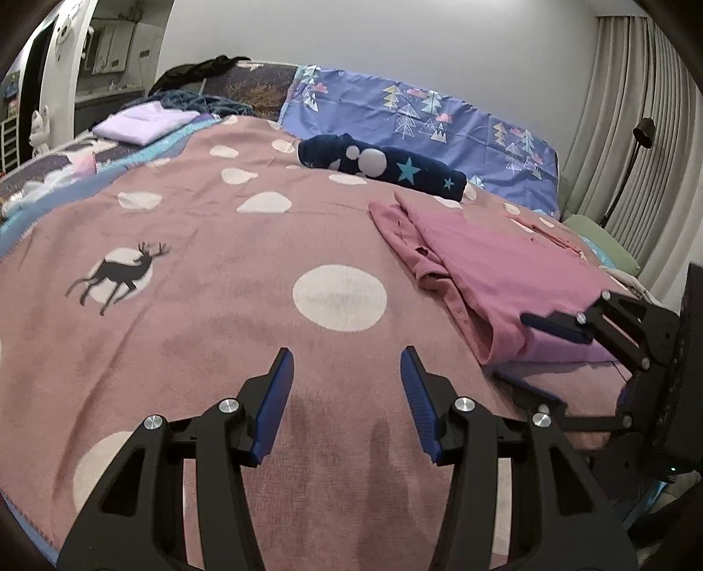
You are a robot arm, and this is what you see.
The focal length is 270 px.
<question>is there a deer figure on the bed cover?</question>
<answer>Yes, there's a dark deer printed on the left side of it.</answer>
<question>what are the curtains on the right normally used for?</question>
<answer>blocking light and giving privacy</answer>
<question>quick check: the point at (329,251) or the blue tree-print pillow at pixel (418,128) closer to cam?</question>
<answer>The point at (329,251).</answer>
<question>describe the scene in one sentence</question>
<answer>A robot gripper is open over a bed with a pink dotted cover, with folded and rolled fabric items lying on it and another gripper at the right.</answer>
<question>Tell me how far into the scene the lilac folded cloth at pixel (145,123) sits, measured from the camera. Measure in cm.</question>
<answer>46.6 cm.</answer>
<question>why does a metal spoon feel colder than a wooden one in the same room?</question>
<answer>Metal conducts heat away from your hand faster than wood does.</answer>
